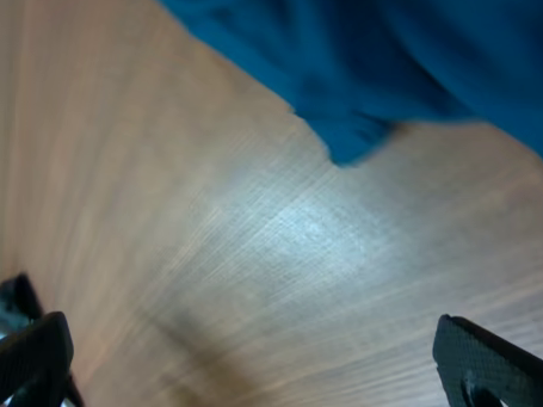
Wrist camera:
### The blue garment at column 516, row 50, relative to the gripper: left side or right side?
I'd say right.

### Camera frame question: should the TCP go up or down to point at the blue garment?
In the picture, up.

### how far do I still have to push forward to be even with the blue garment
Still 2.6 inches.

